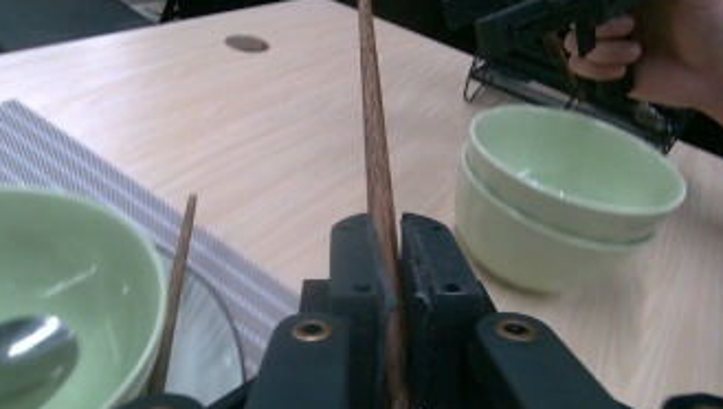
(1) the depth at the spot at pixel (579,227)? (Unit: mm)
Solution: It's about 247 millimetres away.
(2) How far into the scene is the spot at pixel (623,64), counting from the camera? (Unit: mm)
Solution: It's 350 millimetres away.
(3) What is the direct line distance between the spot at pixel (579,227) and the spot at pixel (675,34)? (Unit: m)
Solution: Approximately 0.18 metres.
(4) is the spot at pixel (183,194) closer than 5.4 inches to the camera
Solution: no
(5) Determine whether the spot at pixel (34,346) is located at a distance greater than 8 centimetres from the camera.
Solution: yes
